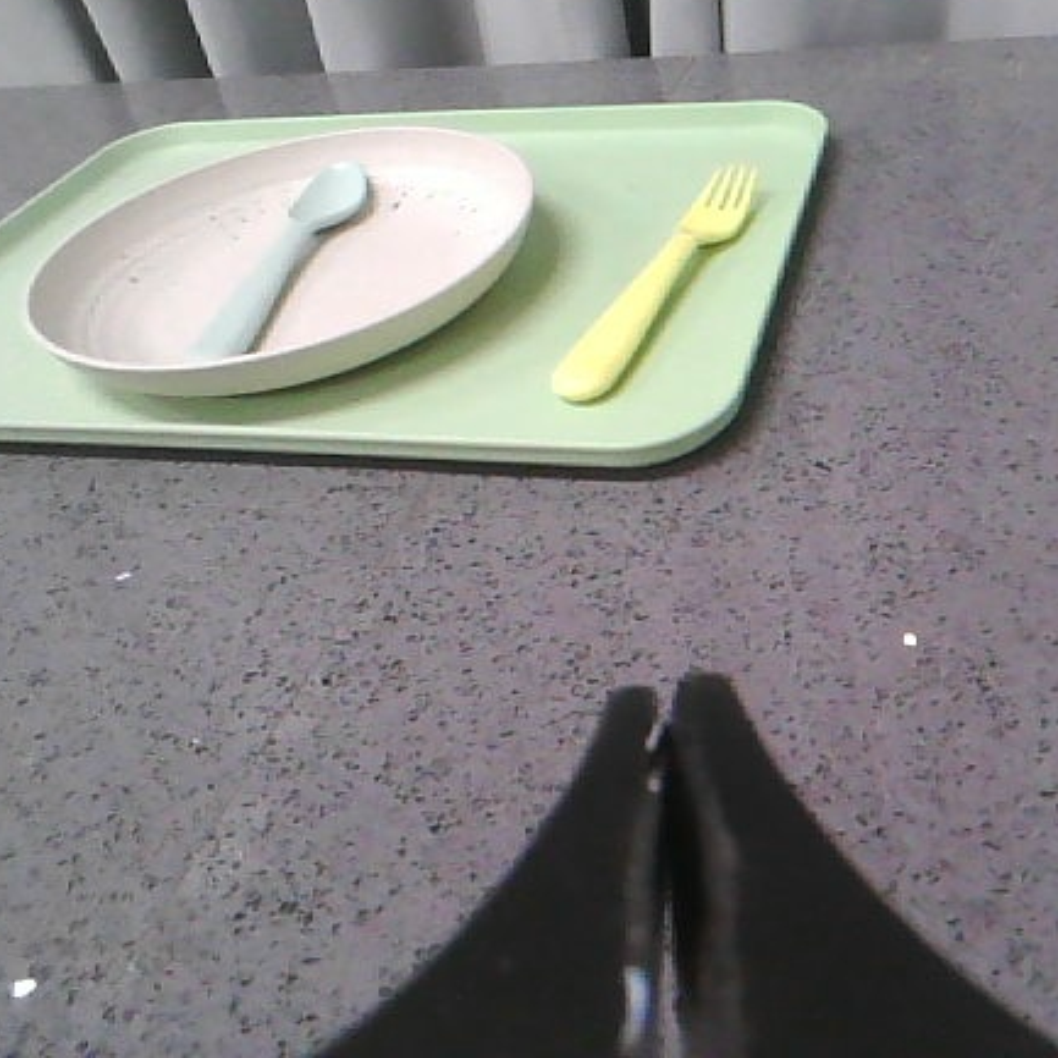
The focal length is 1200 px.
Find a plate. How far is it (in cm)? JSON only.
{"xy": [120, 301], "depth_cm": 48.8}
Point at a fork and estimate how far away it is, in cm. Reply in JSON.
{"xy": [604, 350], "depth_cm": 41.1}
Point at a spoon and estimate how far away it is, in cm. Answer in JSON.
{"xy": [333, 196], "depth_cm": 53.2}
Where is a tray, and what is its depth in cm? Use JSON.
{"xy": [619, 167], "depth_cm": 54.7}
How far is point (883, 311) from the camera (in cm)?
42.5
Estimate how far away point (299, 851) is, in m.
0.274
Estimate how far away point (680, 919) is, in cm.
8.9
